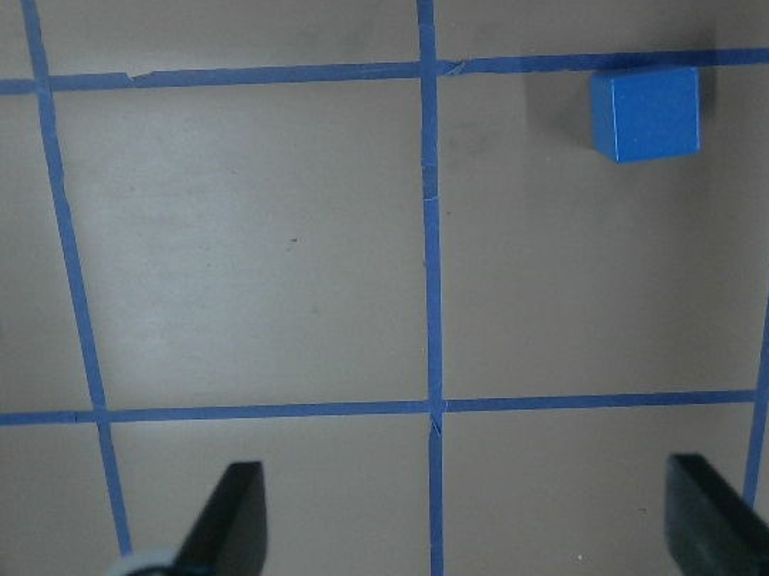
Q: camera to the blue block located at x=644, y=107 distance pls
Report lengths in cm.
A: 37.3cm.
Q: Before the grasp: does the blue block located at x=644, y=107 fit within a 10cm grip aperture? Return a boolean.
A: True
